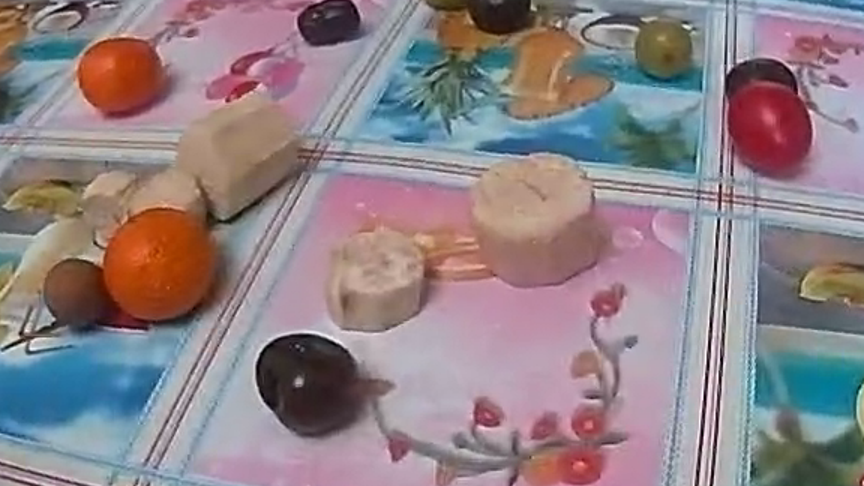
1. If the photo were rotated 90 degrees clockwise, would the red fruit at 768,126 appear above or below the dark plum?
below
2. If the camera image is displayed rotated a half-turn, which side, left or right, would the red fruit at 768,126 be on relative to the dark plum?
left
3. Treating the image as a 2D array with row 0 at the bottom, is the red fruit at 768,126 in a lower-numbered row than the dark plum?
no
